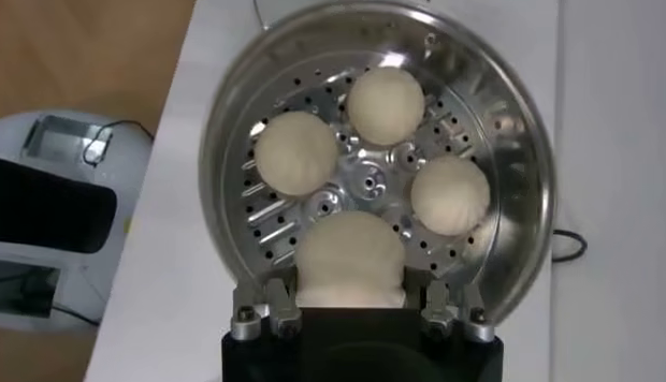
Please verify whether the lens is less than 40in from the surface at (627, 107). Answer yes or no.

yes

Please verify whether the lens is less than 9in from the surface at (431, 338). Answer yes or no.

yes

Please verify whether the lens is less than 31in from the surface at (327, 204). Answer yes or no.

yes

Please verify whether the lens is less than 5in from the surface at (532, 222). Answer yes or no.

no

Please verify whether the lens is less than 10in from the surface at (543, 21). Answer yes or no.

no

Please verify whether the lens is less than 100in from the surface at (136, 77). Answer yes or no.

yes

